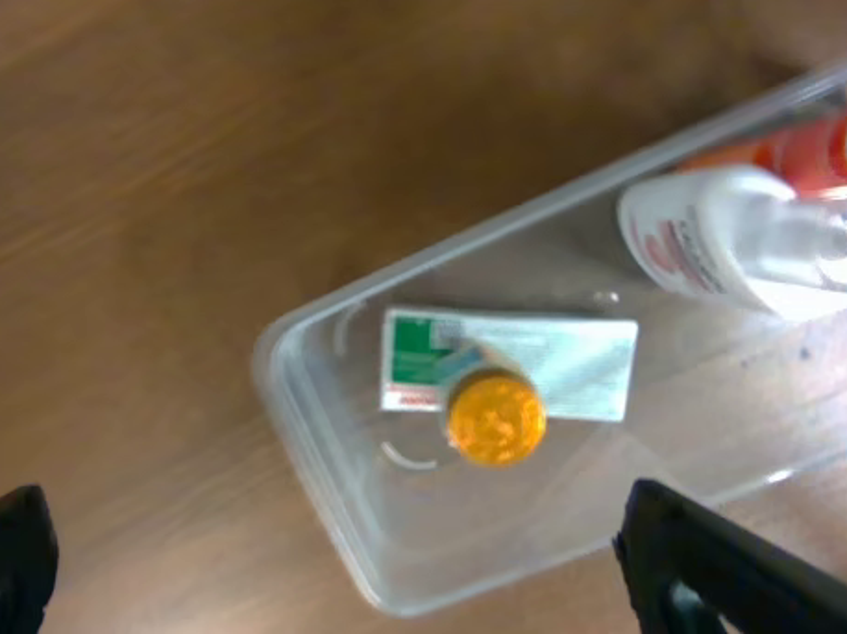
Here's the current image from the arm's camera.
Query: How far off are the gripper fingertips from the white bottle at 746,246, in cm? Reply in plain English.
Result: The distance from the fingertips to the white bottle at 746,246 is 18.7 cm.
